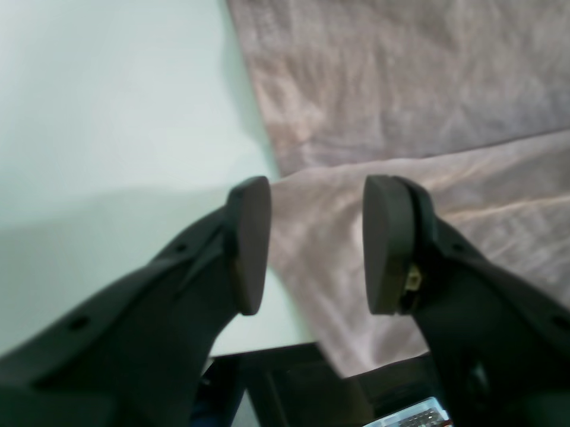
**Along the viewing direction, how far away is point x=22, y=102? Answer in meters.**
0.187 m

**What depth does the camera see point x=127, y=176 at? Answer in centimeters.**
18.8 cm

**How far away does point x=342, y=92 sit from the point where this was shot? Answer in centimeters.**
14.7 cm

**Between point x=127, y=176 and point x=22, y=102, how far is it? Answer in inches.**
2.6 in

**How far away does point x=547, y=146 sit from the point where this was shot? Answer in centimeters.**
13.6 cm

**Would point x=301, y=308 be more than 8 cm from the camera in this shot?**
yes

